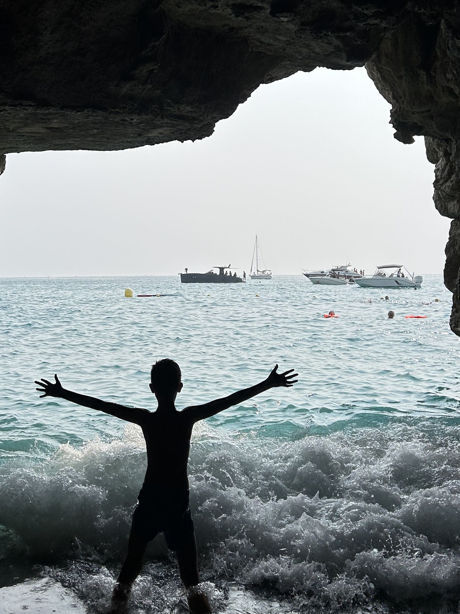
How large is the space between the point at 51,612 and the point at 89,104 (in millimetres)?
3790

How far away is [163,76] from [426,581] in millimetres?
4442

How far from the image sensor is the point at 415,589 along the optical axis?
4.48 metres

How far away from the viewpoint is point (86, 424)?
9.40 meters

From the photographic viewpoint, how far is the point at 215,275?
70.5 metres

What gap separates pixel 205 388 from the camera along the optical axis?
12.1 metres

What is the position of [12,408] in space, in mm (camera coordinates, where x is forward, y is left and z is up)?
(10038, 3567, -1655)

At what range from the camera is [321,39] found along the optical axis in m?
5.26

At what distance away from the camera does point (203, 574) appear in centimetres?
468

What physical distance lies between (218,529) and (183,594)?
39.1 inches

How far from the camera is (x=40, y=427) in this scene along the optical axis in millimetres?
8989

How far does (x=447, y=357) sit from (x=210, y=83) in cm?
1255

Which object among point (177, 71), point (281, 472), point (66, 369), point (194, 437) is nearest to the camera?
point (177, 71)

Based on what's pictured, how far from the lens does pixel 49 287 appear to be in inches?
3090

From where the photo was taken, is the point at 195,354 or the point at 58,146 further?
the point at 195,354

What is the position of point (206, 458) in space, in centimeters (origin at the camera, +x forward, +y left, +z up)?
(668, 26, -158)

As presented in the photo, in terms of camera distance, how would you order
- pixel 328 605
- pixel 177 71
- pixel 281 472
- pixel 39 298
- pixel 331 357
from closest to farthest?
pixel 328 605 < pixel 177 71 < pixel 281 472 < pixel 331 357 < pixel 39 298

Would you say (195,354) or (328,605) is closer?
(328,605)

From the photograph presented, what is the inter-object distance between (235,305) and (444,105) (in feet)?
100

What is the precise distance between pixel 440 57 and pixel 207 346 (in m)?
12.8

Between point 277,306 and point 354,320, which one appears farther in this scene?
point 277,306

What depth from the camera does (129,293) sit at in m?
52.5

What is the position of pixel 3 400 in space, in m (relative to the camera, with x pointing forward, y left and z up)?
(10.66, 3.95, -1.61)
